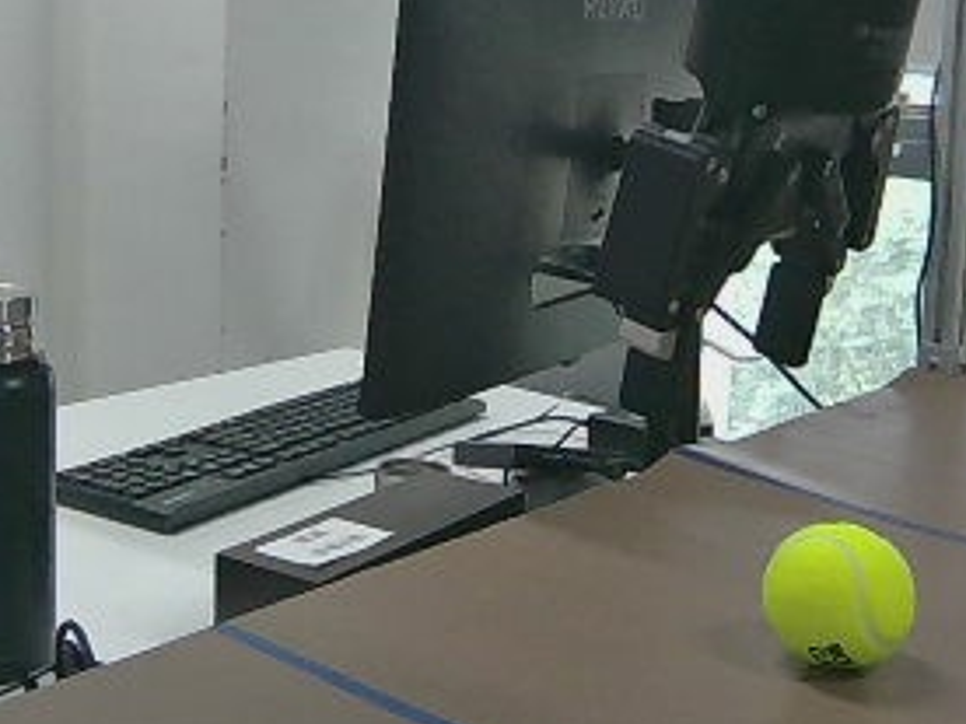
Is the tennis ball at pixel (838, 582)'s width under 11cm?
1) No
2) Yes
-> 2
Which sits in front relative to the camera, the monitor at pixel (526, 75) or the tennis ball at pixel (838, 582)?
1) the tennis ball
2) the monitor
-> 1
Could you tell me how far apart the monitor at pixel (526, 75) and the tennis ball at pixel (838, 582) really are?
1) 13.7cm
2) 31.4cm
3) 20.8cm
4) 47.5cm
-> 4
